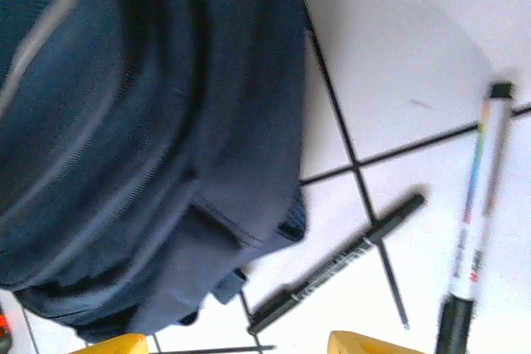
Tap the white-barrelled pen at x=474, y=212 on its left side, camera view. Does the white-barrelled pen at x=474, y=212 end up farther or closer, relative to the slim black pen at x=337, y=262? farther
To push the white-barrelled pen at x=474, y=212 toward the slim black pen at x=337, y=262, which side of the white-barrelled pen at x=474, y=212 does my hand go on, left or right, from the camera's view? right
